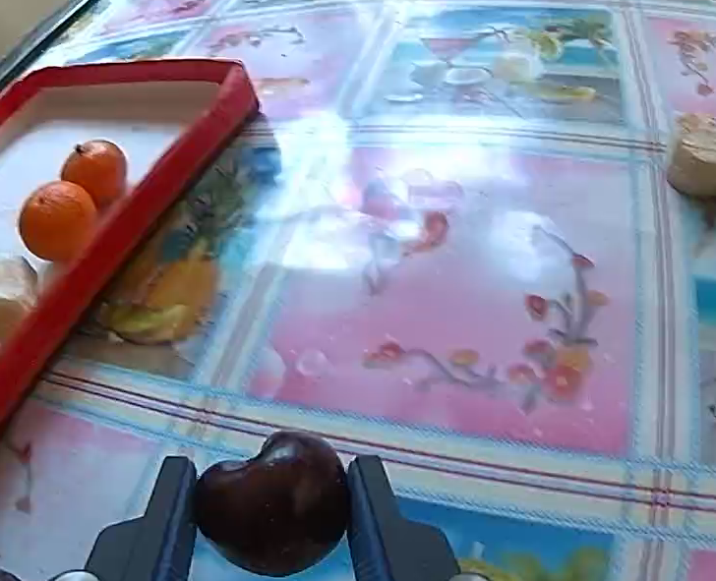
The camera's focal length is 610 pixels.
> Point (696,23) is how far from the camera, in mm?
279 mm
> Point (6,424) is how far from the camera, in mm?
195 mm
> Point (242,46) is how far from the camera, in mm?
347 mm
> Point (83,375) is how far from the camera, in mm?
204 mm
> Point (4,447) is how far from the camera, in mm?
189 mm
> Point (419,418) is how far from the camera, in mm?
170 mm
